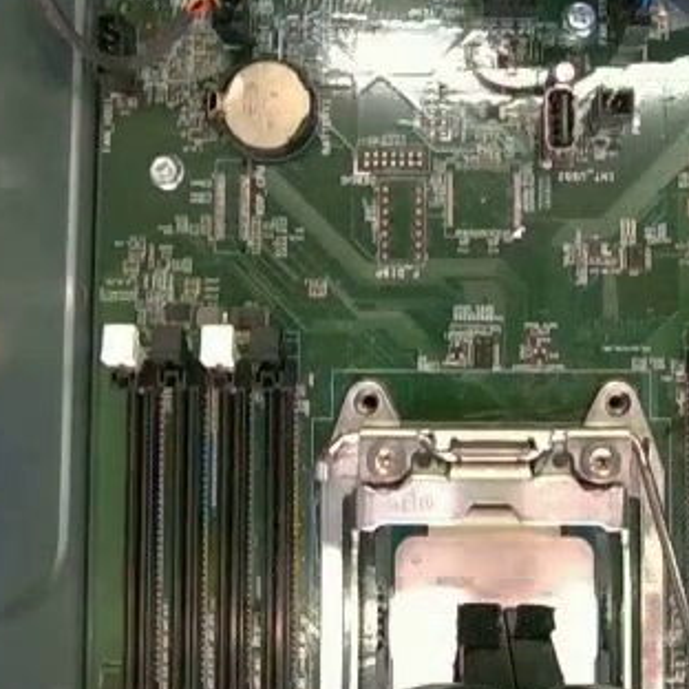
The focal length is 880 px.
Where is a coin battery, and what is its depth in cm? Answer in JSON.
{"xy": [268, 104], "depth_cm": 19.5}
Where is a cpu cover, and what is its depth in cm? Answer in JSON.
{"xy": [358, 537], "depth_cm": 19.0}
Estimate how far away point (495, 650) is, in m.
0.139
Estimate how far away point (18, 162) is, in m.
0.171
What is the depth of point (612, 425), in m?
0.194
